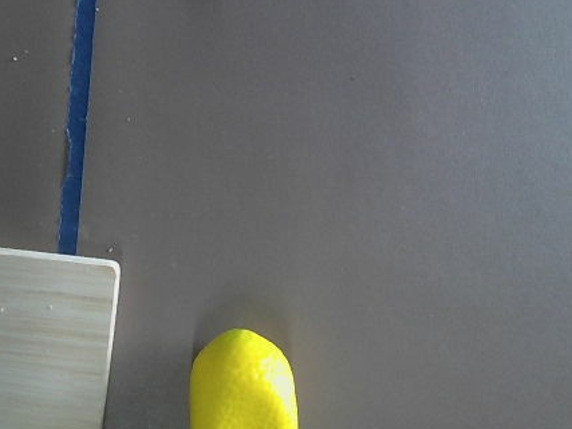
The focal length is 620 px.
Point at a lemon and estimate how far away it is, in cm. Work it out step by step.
Pixel: (243, 380)
Edges: (190, 419), (296, 419)
Span in pixels = 296 - 190 = 106 px
Physical span: about 5.1 cm
Depth = focal length * physical span / span in pixels = 620 * 5.1 / 106 = 29.8 cm
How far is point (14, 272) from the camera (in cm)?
31.6
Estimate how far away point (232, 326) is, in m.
0.332
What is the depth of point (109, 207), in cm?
32.8
